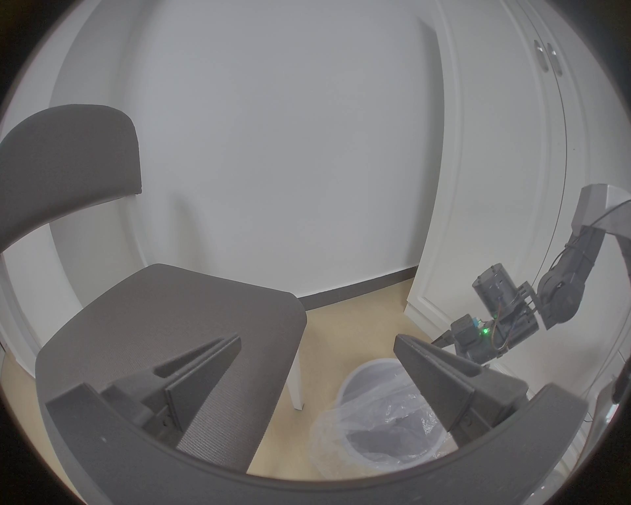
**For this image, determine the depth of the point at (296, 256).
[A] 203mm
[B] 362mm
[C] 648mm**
[C]

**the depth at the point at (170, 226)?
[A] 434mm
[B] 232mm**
[A]

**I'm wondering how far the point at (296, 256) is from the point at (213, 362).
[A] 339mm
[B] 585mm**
[B]

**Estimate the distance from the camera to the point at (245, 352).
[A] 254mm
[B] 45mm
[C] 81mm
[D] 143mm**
[D]

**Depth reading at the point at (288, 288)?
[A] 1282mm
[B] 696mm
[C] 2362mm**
[B]

